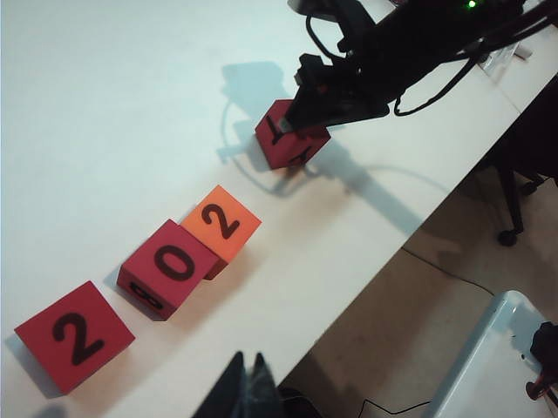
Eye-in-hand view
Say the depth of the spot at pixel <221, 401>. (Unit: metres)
0.078 m or so.
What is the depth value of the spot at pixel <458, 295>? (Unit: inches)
Looks like 59.5 in.
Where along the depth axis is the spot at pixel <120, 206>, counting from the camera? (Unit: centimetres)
Close to 34.7 cm.
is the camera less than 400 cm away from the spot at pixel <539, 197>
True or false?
true
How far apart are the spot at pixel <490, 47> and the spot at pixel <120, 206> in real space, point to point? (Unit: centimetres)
About 32.8 cm apart.
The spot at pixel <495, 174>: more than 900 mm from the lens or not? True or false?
true
